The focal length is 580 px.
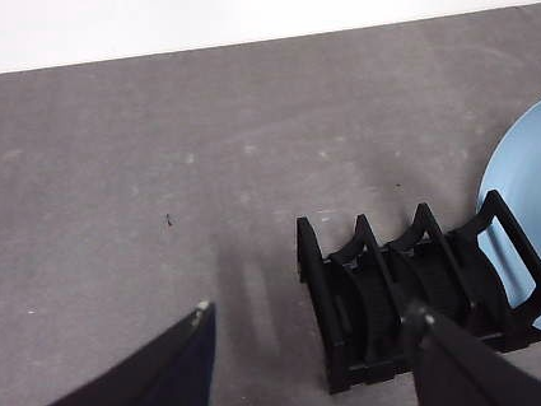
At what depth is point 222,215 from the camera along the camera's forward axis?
0.594m

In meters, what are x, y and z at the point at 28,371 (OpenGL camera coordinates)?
(-0.196, -0.137, -0.489)

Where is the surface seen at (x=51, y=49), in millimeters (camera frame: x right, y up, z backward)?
(-278, 196, -762)

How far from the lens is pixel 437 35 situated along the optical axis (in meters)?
0.798

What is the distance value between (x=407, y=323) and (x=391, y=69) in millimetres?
680

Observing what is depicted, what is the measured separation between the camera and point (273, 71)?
75.5 centimetres

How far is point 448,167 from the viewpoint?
2.056 feet

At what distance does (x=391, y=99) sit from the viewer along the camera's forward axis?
2.317 ft

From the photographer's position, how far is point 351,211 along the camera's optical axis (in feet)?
1.936

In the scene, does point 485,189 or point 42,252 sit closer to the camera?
point 485,189

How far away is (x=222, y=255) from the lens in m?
0.559

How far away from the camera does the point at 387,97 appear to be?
71.0cm

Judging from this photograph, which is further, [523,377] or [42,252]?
[42,252]

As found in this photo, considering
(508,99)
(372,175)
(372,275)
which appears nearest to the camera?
(372,275)

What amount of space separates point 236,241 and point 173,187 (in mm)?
101

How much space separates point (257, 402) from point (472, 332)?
0.425 metres

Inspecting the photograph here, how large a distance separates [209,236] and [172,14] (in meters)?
0.336

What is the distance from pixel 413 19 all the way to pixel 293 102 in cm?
25.4

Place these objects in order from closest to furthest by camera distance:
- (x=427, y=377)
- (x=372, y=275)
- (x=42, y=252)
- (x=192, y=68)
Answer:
(x=427, y=377), (x=372, y=275), (x=42, y=252), (x=192, y=68)

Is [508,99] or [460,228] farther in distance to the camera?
[508,99]

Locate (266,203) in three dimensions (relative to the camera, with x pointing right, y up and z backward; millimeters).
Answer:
(-4, 0, -603)

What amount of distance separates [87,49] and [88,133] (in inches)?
5.84

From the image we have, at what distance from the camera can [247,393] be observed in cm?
8.9
